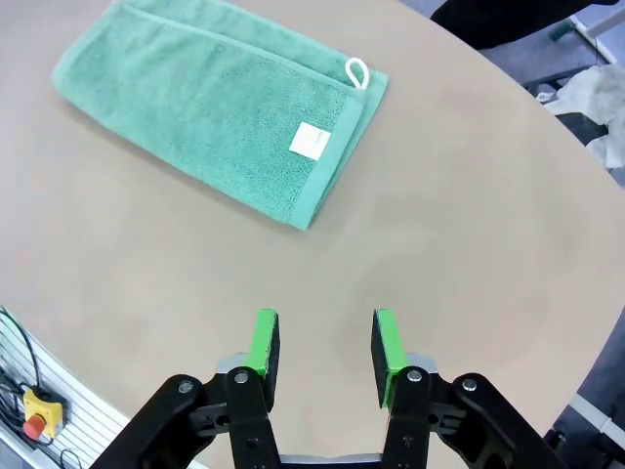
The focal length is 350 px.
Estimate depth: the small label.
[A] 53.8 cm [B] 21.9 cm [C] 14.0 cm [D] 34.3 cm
[D] 34.3 cm

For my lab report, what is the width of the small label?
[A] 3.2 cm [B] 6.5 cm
[A] 3.2 cm

